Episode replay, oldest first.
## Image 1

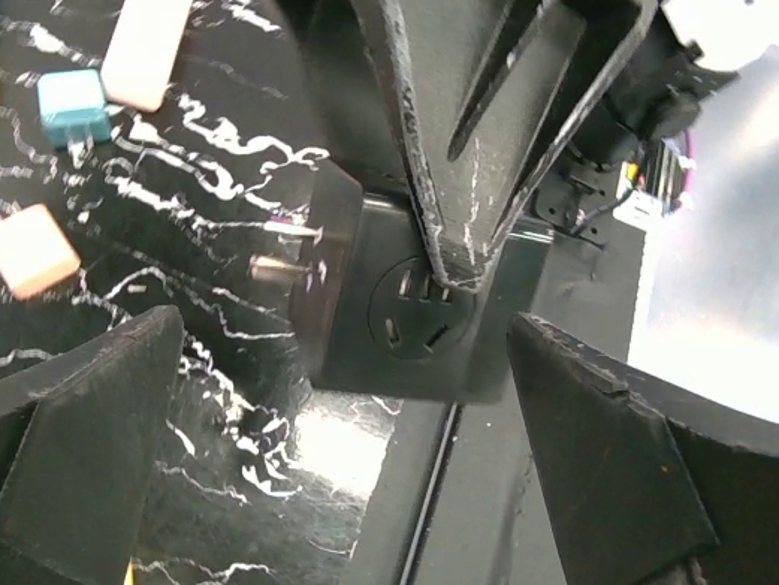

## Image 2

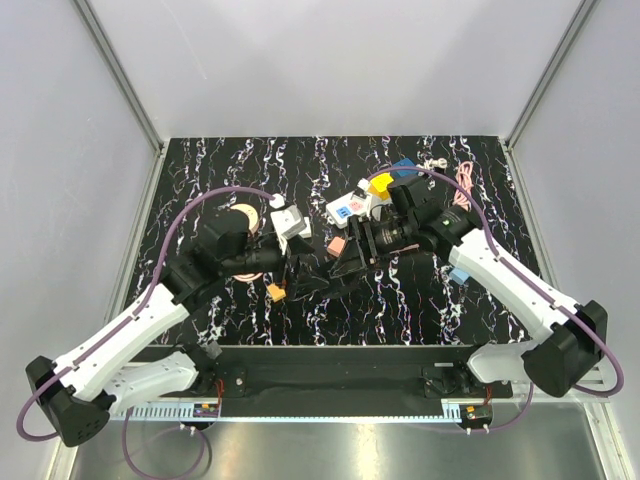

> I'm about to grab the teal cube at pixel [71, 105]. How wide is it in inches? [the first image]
1.8
